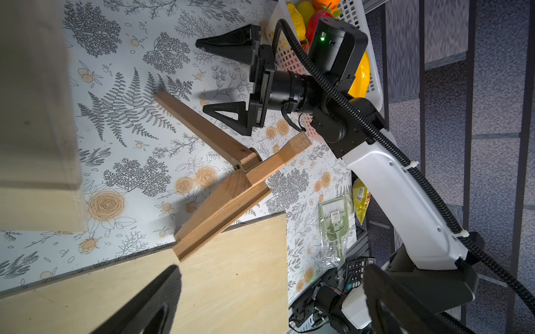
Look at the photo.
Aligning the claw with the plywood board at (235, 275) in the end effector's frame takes 2.9 in left and 11.2 in down.
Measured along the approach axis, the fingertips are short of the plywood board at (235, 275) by 7.6 in.
